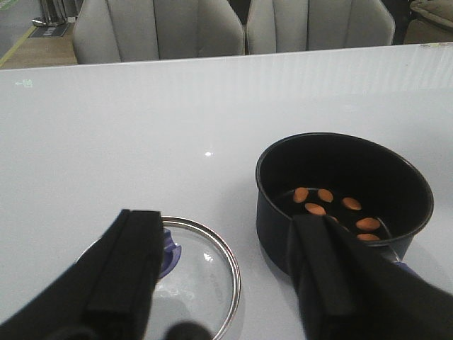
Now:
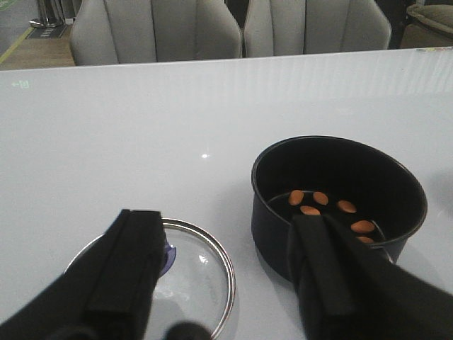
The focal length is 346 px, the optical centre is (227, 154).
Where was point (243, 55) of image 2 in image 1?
[246, 52]
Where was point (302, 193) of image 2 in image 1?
[307, 190]
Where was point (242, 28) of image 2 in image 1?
[244, 25]
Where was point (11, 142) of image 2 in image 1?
[15, 141]
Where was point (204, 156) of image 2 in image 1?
[207, 154]
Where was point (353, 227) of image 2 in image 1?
[358, 224]
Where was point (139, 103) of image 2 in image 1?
[142, 101]
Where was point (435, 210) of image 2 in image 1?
[443, 207]
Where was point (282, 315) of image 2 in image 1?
[288, 313]
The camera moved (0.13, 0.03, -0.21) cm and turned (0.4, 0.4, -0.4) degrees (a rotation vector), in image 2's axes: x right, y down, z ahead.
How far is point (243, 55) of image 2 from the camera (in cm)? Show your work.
Same point in image 1: (246, 52)
Lens distortion: small
With the camera's turn undone = (246, 52) rotated by (-0.4, -0.4, 0.4) degrees = (244, 55)
Parallax in x = 244 - 243 = 1 px, too small to triangulate
Depth by eye: about 107.1 cm
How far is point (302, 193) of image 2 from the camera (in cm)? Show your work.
Same point in image 1: (307, 190)
Lens distortion: small
With the camera's turn undone = (307, 190) rotated by (-0.4, -0.4, 0.4) degrees = (304, 193)
Parallax in x = 304 - 302 = 2 px, too small to triangulate
Depth by eye: about 45.6 cm
